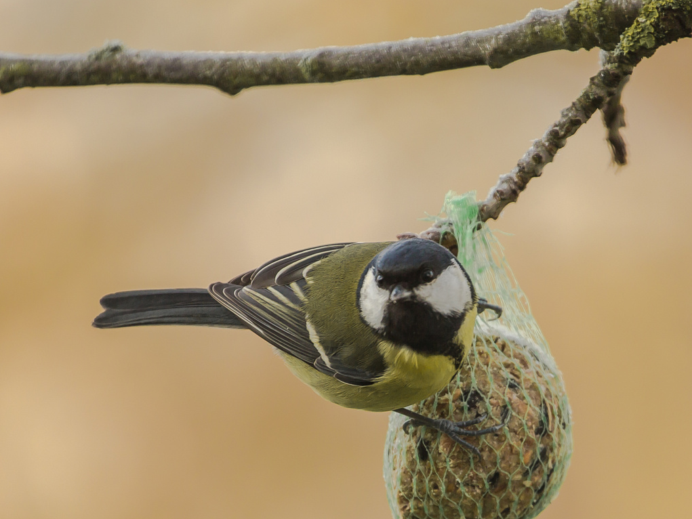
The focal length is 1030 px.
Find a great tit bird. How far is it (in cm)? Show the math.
Position in the image: (341, 319)
Endpoints: (104, 296), (469, 337)
Size in the image = sqrt((469 - 104)^2 + (337 - 296)^2) = 367 px
Physical size ≈ 12.7 cm
Distance from the camera = focal length * physical size / size in the image = 1030 * 12.7 / 367 = 35.6 cm
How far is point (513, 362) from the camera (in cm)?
35.5
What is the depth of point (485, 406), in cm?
34.3
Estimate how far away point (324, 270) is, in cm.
37.8
